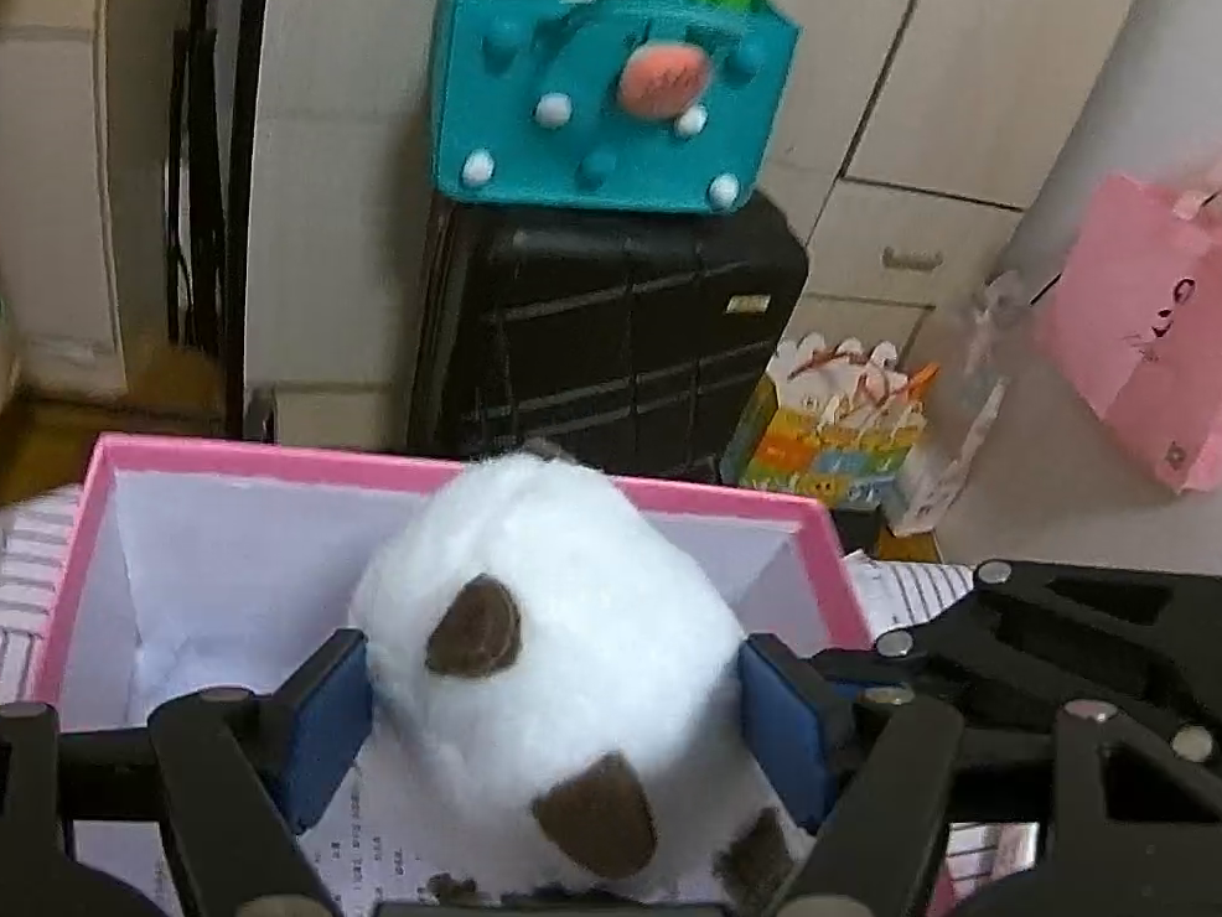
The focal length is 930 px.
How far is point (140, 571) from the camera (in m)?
0.25
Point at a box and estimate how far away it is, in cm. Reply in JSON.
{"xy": [92, 565], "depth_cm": 20.7}
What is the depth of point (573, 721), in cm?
12.5
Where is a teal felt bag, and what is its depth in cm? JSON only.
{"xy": [612, 92], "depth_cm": 70.5}
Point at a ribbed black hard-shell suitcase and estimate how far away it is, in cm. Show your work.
Pixel: (602, 327)
Edge pixels: (424, 305), (778, 343)
Size in the image = √((778 − 424)² + (343 − 305)²) = 356 px
Real size ≈ 35.0 cm
Distance = focal length × real size / size in the image = 930 × 35.0 / 356 = 91.4 cm
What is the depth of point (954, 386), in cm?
118.5
